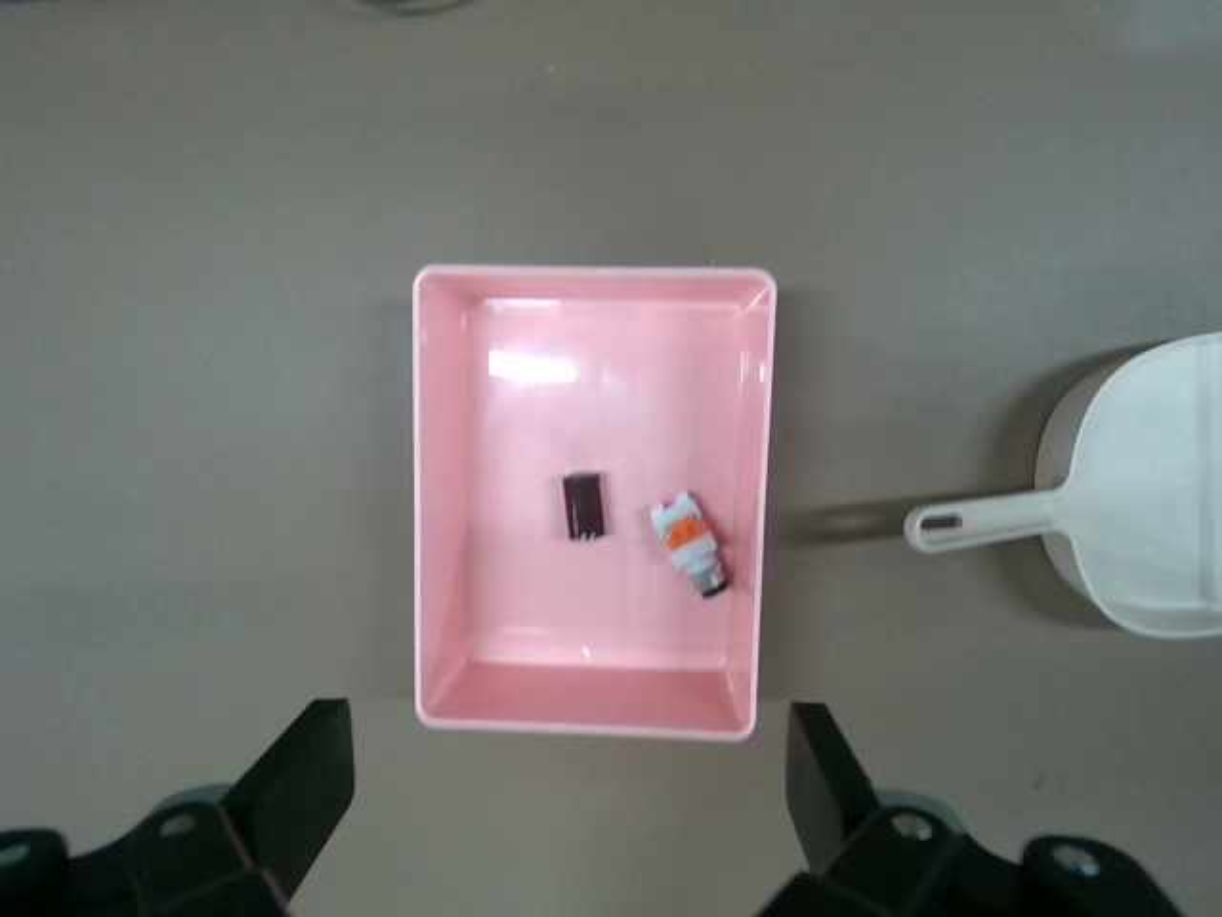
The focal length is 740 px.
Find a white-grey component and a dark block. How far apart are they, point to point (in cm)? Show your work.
White-grey component: at (690, 543), depth ≈ 58.1 cm
Dark block: at (589, 509), depth ≈ 59.2 cm
Difference across the image ≈ 8.4 cm
Depth difference = 59.2 - 58.1 = 1.1 cm
Straight-line distance = √(difference across the image² + depth difference²) = √(8.4² + 1.1²) = 8.5 cm
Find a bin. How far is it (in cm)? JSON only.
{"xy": [594, 279], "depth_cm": 50.3}
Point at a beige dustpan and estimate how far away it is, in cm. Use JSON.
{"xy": [1146, 488], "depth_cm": 58.4}
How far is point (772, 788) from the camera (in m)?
0.62
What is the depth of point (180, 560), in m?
0.62
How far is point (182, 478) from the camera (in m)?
0.62
